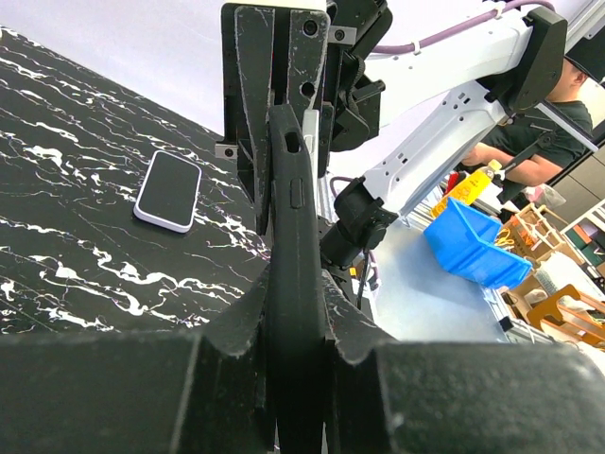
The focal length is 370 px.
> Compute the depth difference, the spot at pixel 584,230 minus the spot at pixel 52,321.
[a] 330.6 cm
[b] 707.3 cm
a
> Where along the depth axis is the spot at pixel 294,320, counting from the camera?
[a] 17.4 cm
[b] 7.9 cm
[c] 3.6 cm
b
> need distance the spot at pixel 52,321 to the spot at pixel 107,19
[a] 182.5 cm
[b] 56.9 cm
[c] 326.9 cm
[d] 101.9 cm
b
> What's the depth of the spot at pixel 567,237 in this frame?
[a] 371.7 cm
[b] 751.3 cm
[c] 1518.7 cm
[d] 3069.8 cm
a
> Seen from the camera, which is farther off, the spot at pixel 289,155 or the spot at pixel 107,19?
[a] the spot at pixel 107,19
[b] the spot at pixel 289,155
a
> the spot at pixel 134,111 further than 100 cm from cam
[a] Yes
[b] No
b
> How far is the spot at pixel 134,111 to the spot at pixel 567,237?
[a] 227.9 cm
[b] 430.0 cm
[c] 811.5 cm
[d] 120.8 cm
b
